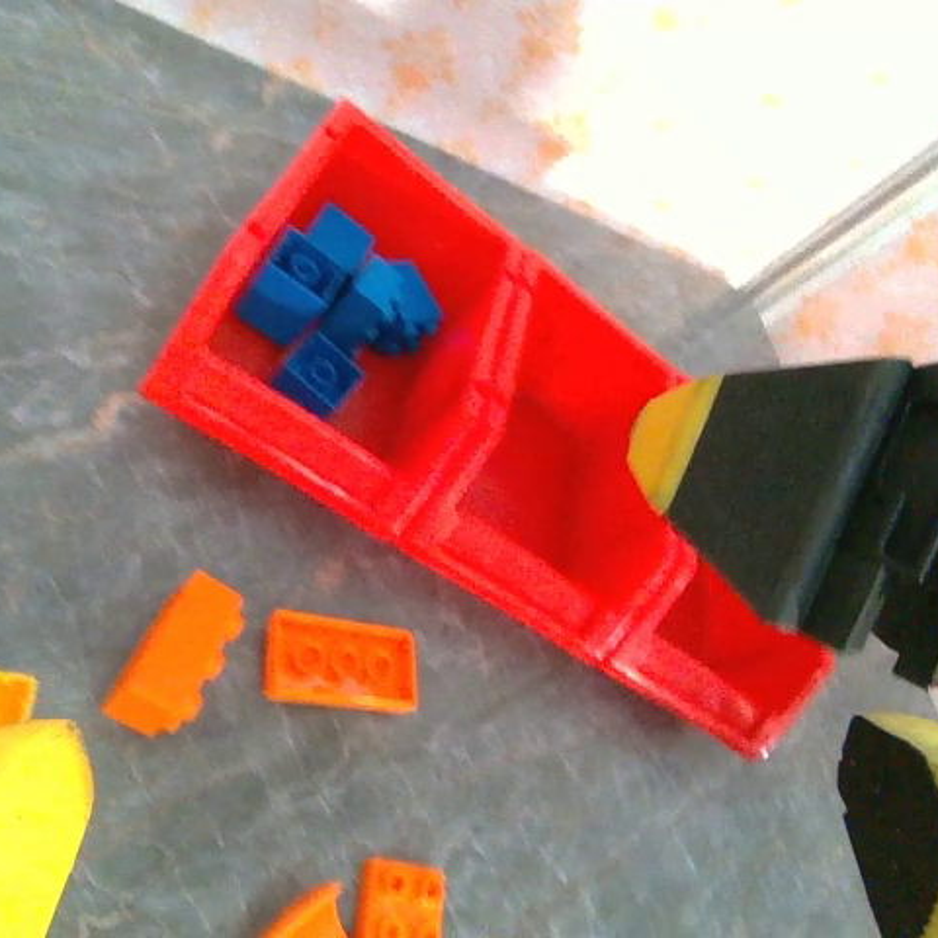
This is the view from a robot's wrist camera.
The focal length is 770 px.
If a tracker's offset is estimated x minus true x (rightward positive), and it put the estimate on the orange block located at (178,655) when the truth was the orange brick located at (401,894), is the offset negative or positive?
negative
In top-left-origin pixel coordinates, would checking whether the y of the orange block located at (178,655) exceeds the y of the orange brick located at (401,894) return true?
no
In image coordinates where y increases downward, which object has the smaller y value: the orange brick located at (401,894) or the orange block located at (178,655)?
the orange block
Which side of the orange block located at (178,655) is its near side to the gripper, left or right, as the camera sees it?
right
